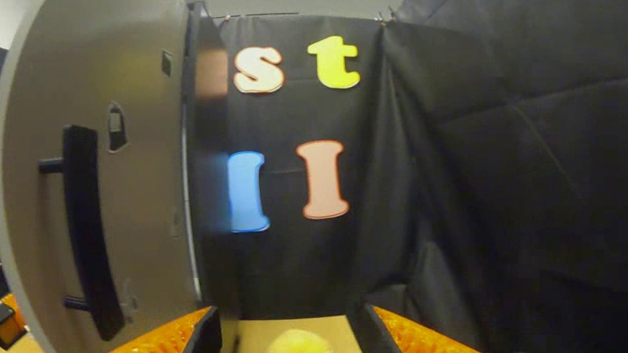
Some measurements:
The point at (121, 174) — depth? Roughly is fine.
223mm.
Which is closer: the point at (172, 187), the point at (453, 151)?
The point at (172, 187).
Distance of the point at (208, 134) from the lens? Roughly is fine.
514mm.
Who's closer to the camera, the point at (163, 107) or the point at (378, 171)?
The point at (163, 107).
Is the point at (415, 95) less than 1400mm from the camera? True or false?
True.
